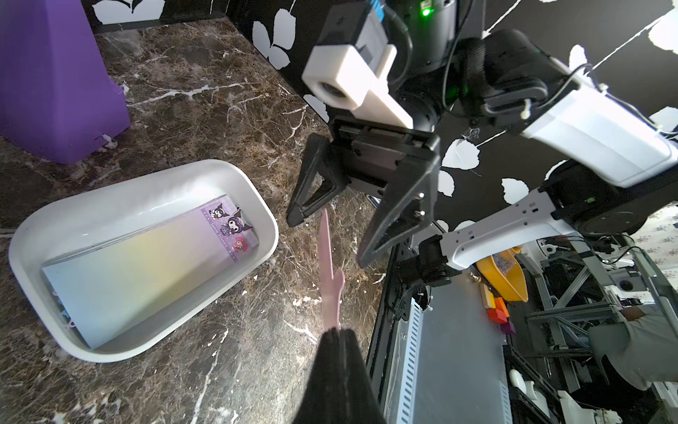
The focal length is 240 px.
How far away does the point at (191, 398) sit from the point where this was shot?
[A] 11.2 inches
[B] 5.3 inches
[C] 2.5 inches
A
How far away does the point at (274, 70) sit from the point where this was shot?
[A] 26.2 inches
[B] 49.7 inches
A
How far away does the point at (600, 124) sit from the point where this was shot?
[A] 23.0 inches
[B] 5.5 inches
[C] 14.3 inches
[D] 8.9 inches
D
How far away does the point at (117, 228) sit from the point where this was shot?
[A] 12.0 inches
[B] 8.3 inches
A
